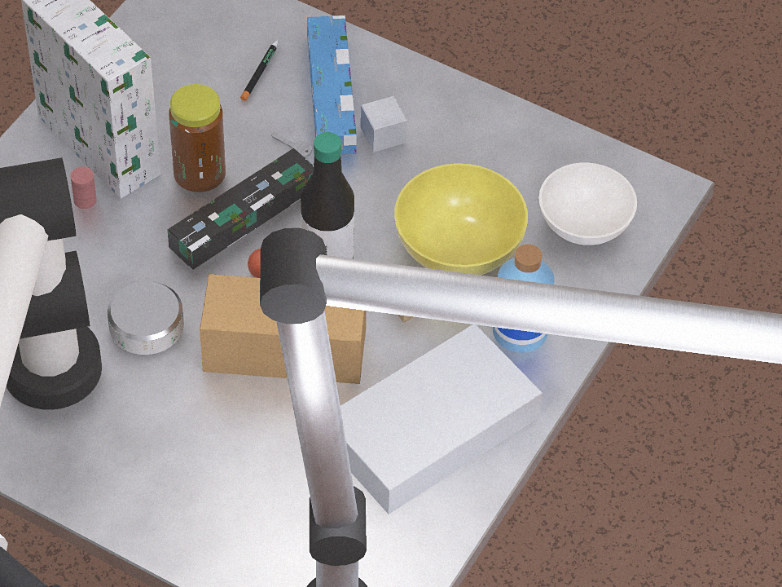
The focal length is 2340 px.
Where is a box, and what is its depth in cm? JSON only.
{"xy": [240, 209], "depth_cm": 273.7}
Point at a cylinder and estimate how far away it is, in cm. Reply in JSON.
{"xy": [83, 187], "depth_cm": 274.8}
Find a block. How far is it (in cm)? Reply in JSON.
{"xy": [384, 124], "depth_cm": 281.2}
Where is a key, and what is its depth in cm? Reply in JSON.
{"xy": [297, 146], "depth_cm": 284.0}
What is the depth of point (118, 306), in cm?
264.7
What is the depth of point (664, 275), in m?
3.64
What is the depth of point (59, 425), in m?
2.59
